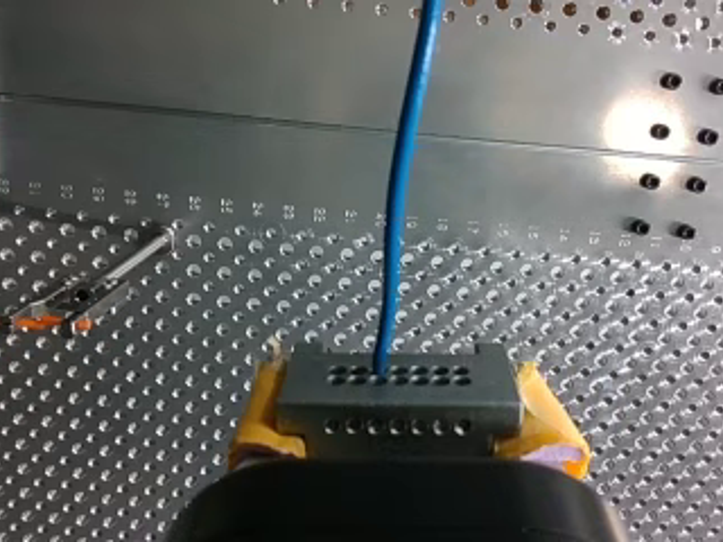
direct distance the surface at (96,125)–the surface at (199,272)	4 inches
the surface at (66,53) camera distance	16 inches
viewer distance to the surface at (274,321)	18 inches
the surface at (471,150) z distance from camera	17 inches
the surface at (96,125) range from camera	17 inches
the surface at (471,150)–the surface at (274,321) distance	7 inches
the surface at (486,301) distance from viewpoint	18 inches
